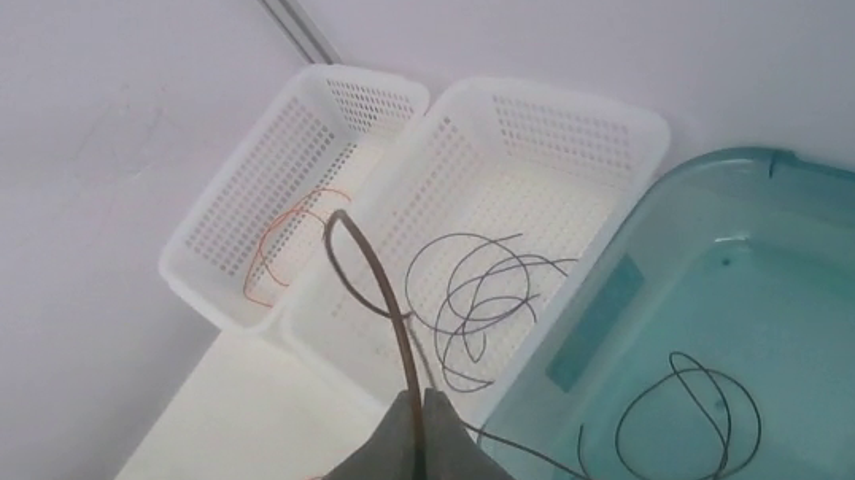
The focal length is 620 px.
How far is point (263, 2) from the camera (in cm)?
75.8
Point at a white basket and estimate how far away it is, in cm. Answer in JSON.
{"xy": [336, 116], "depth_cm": 86.3}
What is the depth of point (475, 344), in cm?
62.7
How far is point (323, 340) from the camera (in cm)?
63.8
